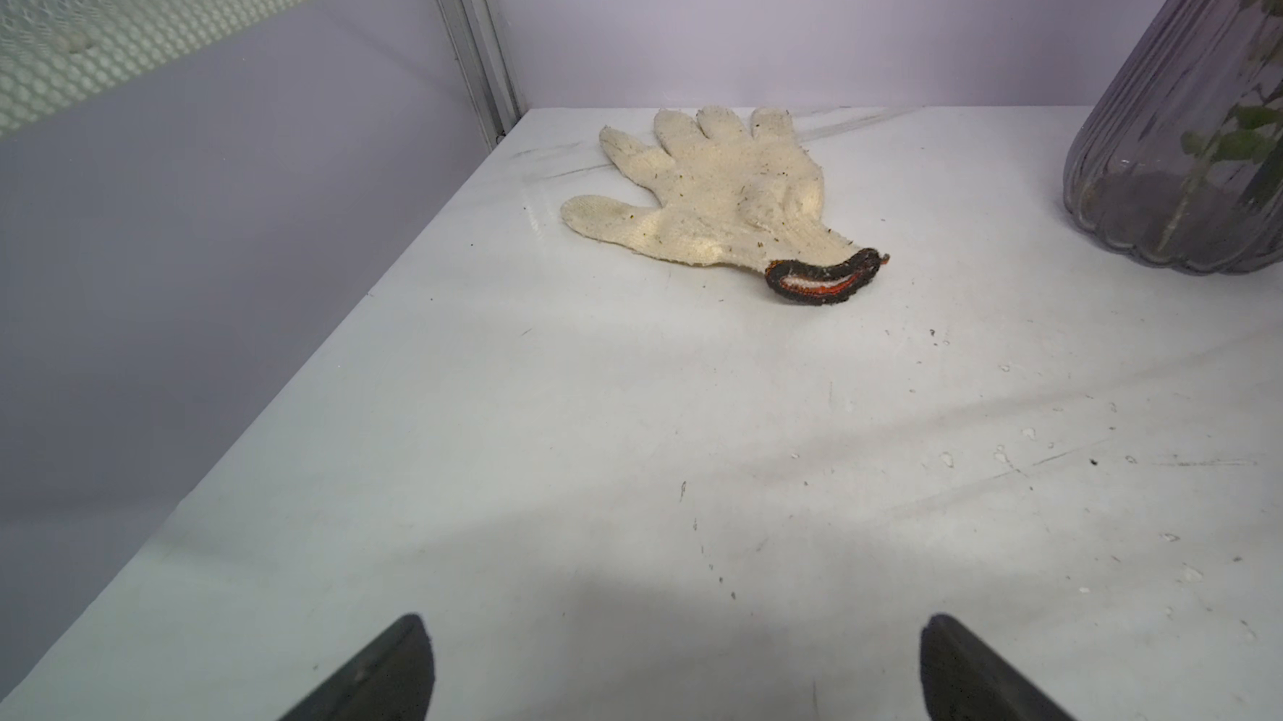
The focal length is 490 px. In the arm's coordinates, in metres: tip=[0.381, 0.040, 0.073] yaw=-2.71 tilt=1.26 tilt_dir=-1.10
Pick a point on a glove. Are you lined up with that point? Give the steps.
Glove: pixel (735, 185)
Going straight down, the gripper lands at: (706, 714)
Gap right in the image ≈ 0.027 m
Gap up in the image ≈ 0.250 m
Image right, in the arm's axes = (cos(yaw), sin(yaw)) = (cos(-2.71), sin(-2.71)) = (-0.908, -0.418)
Image up, in the arm's axes = (-sin(yaw), cos(yaw)) = (0.418, -0.908)
Move = gap right · image right + gap up · image up = 0.027 · (-0.908, -0.418) + 0.250 · (0.418, -0.908) = (0.080, -0.238) m
Goal = tip + move = (0.381, 0.040) + (0.080, -0.238) = (0.461, -0.198) m
Distance to move = √(0.080² + (-0.238)²) = 0.251 m
Lined up (within 0.02 m)? 0.251 ≥ 0.02, so no
